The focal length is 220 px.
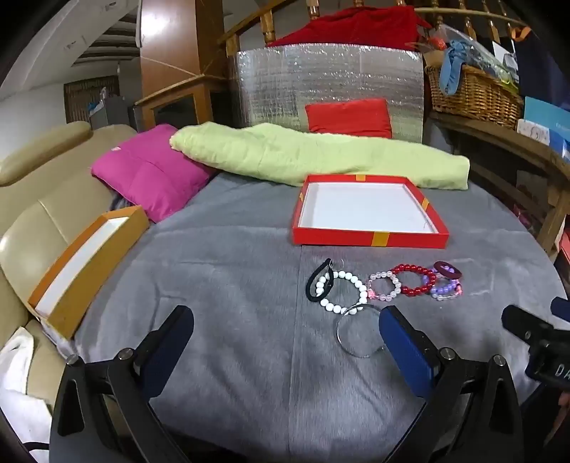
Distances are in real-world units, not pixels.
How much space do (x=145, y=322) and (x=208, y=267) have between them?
0.425ft

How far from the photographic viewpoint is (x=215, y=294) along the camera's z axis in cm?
27.8

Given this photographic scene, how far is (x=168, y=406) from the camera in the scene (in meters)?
0.163

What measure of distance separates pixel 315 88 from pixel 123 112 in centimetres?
422.7

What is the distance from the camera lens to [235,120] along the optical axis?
3.394ft

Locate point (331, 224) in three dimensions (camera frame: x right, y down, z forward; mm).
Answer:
(84, -35, 376)

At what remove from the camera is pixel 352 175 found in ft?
1.684

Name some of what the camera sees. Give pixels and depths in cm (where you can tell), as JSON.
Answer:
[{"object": "red cushion", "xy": [349, 118], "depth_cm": 87.3}, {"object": "beige sofa", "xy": [36, 214]}, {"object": "black band", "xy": [318, 281]}, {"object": "white bead bracelet", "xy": [358, 285]}, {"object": "thin silver bangle", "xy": [356, 333]}, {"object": "green folded blanket", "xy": [314, 153], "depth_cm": 54.5}]

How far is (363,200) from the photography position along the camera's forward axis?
0.442 m

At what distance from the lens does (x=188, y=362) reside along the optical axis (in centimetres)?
20.4

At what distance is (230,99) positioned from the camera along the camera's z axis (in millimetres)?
969

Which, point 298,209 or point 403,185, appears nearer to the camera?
point 298,209

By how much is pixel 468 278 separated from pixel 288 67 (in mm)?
1126

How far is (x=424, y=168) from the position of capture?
0.487 meters

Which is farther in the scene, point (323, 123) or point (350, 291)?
point (323, 123)

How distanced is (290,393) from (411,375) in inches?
5.94

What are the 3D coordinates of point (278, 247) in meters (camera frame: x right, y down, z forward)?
(-0.009, 0.006, 0.350)

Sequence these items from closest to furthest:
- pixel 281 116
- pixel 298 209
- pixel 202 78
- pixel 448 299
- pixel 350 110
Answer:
1. pixel 448 299
2. pixel 298 209
3. pixel 202 78
4. pixel 350 110
5. pixel 281 116
